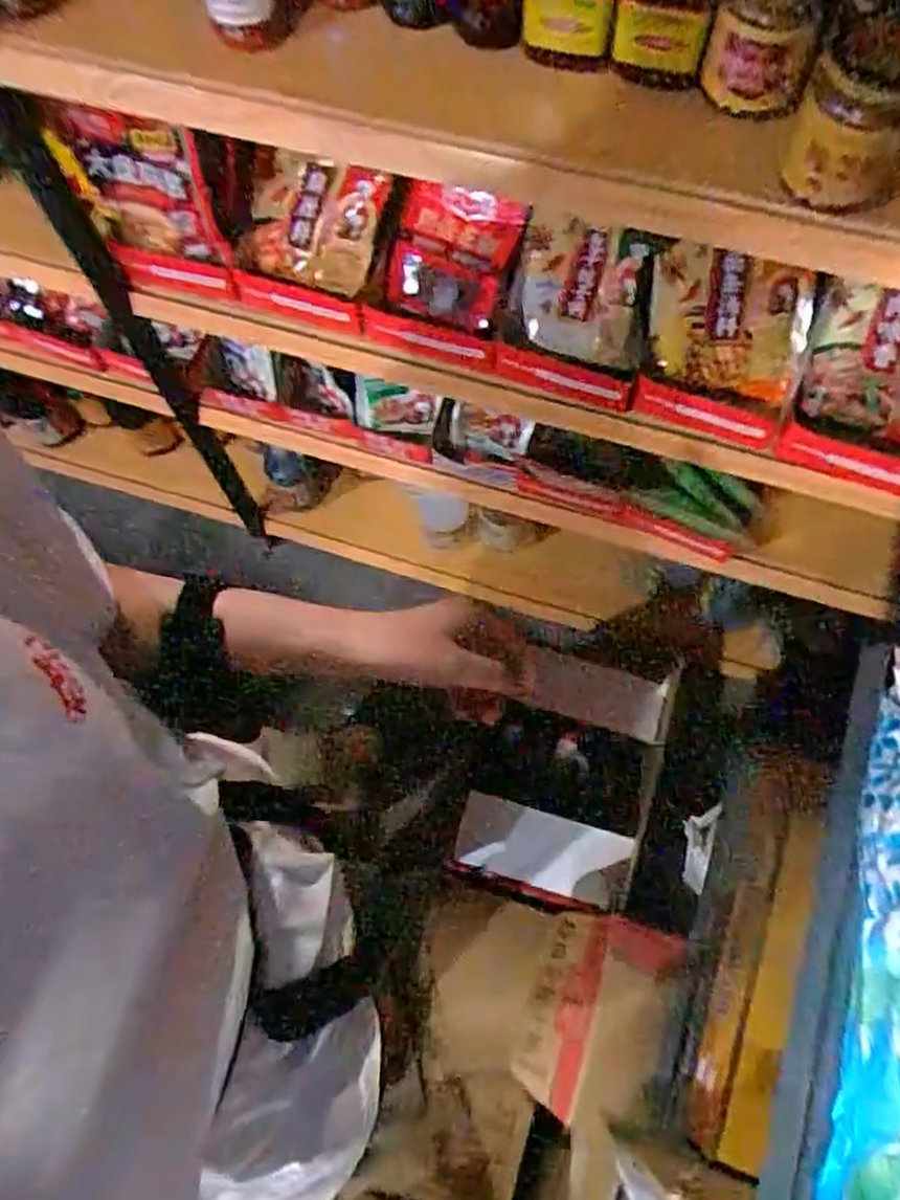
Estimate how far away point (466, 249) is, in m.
0.837
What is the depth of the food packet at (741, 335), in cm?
81.3
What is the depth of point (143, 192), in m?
0.821
